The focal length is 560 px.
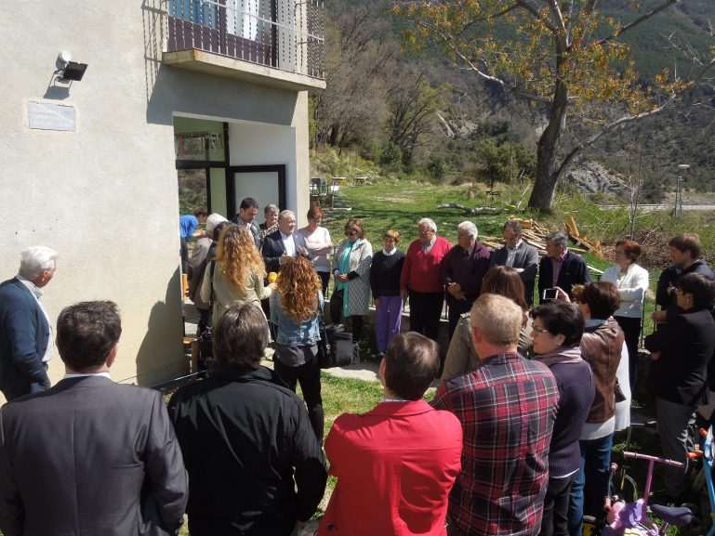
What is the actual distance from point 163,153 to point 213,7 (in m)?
2.21

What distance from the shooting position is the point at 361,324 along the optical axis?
7.68m

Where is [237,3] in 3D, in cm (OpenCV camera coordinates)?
(-161, -355, 748)

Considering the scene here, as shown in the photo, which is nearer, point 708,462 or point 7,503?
point 7,503

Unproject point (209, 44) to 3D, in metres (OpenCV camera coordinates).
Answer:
(-1.83, -2.77, 6.92)

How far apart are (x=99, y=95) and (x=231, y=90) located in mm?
1785

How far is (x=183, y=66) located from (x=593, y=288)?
16.0ft

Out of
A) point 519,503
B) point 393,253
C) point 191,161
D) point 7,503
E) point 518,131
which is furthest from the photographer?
point 518,131

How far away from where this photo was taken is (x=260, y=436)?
7.40 feet

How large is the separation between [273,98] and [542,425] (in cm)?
624

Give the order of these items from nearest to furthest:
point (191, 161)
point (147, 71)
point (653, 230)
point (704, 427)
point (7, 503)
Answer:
1. point (7, 503)
2. point (704, 427)
3. point (147, 71)
4. point (191, 161)
5. point (653, 230)

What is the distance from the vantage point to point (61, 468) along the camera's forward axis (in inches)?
79.5

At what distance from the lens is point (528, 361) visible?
2.55 meters

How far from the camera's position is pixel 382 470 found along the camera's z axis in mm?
2065

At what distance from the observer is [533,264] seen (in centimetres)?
640

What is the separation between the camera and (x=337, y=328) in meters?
4.49

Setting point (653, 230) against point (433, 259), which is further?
point (653, 230)

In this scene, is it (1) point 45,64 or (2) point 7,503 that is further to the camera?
(1) point 45,64

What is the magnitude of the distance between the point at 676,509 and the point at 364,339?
4.86m

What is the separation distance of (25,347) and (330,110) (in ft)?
117

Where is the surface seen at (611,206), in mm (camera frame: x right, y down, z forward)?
(7543, -1823, 16632)

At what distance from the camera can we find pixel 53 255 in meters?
3.81

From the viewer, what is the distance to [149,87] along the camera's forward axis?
19.3 ft
